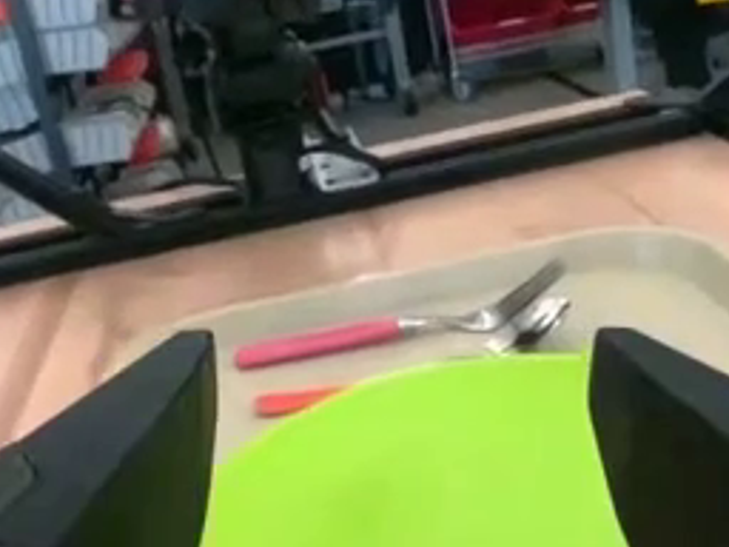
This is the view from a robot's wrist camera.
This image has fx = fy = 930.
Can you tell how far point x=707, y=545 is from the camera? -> 8.4 centimetres
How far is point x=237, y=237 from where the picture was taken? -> 74.8 centimetres
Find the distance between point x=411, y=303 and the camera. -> 55.5 centimetres
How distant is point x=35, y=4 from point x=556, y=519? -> 259.9 centimetres
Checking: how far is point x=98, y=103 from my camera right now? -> 281.7 centimetres
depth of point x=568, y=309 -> 52.5 centimetres
